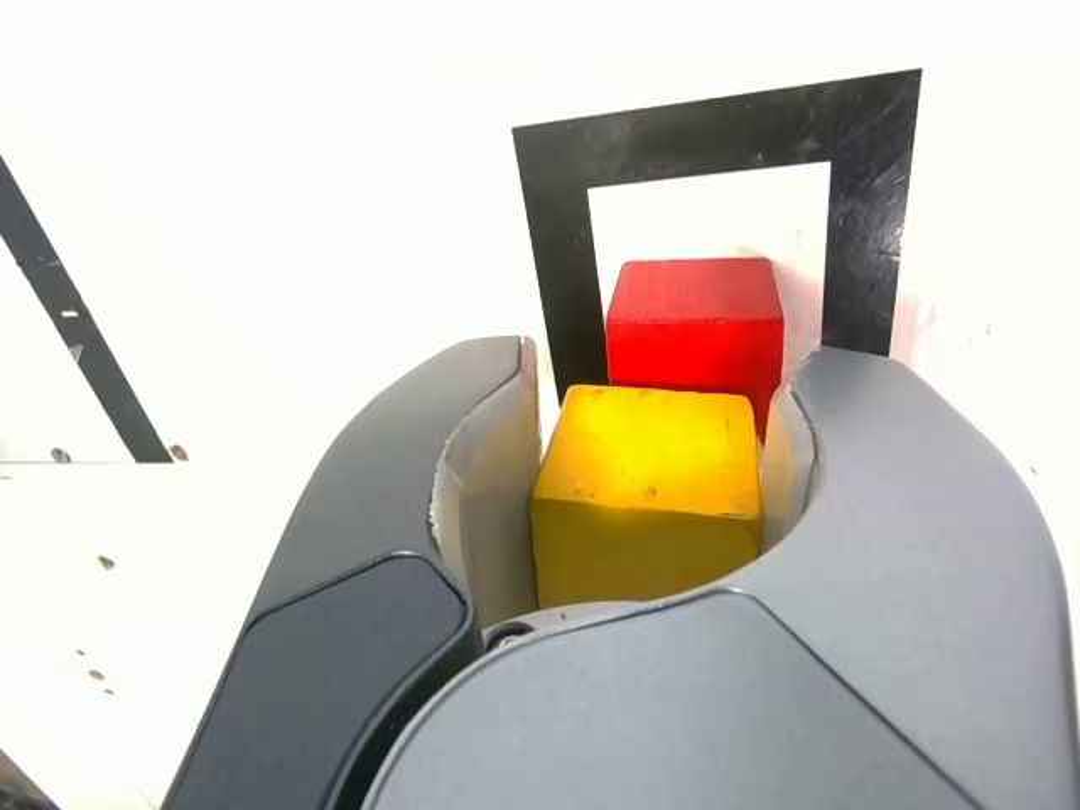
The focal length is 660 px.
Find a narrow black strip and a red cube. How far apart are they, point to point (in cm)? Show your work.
Narrow black strip: at (71, 319), depth ~ 24.3 cm
Red cube: at (696, 326), depth ~ 14.6 cm
Offset in the image plane ~ 20.9 cm
Depth offset = 24.3 - 14.6 = 9.7 cm
Distance = sqrt(offset in the image plane**2 + depth offset**2) = sqrt(20.9**2 + 9.7**2) = 23.0 cm
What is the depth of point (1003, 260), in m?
0.164
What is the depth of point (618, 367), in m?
0.153
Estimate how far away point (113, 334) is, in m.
0.243
